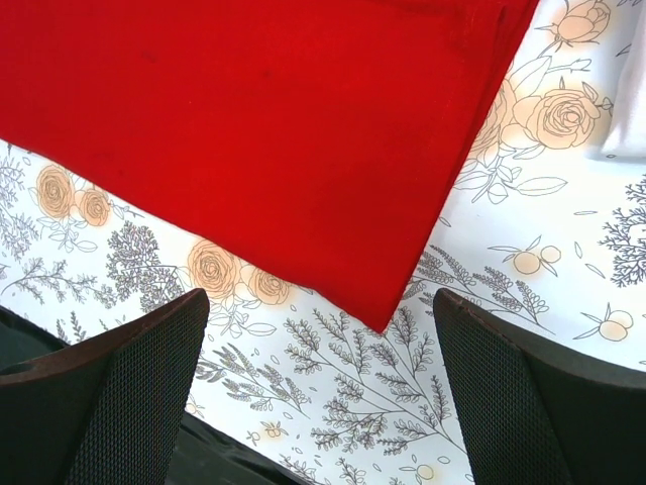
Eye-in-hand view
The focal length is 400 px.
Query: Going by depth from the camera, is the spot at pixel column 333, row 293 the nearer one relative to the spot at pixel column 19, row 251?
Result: yep
